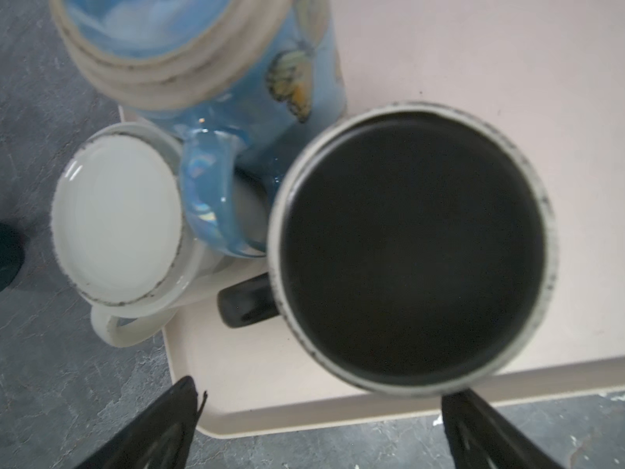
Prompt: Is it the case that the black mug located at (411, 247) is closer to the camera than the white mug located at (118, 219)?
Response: yep

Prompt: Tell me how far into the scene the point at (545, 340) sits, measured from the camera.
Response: 0.146 m

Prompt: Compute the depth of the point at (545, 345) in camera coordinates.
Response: 0.146 m

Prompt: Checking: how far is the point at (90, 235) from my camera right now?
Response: 0.119 m

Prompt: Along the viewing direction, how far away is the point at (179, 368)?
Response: 0.194 m

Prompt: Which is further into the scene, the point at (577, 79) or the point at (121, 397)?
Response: the point at (121, 397)

